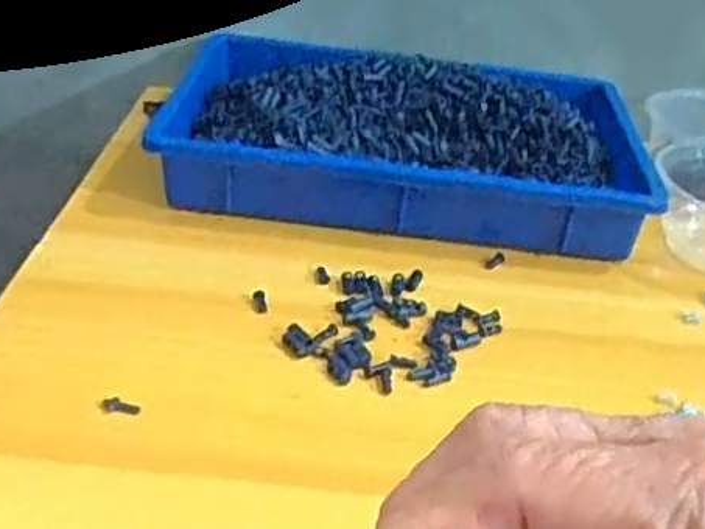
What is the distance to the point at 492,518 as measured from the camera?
0.18 meters

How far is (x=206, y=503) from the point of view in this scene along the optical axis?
41.1 centimetres

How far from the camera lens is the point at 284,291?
1.900 feet

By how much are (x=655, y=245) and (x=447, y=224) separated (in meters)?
0.17

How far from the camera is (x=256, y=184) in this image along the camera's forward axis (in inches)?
25.53

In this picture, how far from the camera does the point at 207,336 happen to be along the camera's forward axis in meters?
0.54

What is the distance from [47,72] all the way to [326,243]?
39.8cm

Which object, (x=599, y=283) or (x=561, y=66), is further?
(x=561, y=66)

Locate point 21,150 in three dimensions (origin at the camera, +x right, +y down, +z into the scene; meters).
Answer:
(-0.343, -0.118, 0.933)

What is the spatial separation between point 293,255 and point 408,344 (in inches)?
4.79

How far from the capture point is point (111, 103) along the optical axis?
0.89 meters

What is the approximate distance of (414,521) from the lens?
7.37 inches

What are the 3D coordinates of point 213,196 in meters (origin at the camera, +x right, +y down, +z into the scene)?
(-0.101, -0.050, 0.656)

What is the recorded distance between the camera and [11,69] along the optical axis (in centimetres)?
87.7

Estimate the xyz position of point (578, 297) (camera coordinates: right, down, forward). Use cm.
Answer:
(15.5, 2.3, 61.0)

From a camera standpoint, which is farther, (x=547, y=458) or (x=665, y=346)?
(x=665, y=346)

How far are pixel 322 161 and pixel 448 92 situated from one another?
0.17 meters

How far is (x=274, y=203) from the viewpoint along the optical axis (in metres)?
0.66

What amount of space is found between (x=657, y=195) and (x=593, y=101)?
7.23 inches

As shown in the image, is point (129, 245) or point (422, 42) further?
point (422, 42)

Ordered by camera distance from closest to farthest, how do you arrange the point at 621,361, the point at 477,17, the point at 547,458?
the point at 547,458
the point at 621,361
the point at 477,17

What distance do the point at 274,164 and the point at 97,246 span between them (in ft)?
0.44

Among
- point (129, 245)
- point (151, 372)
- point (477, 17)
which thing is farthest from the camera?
point (477, 17)
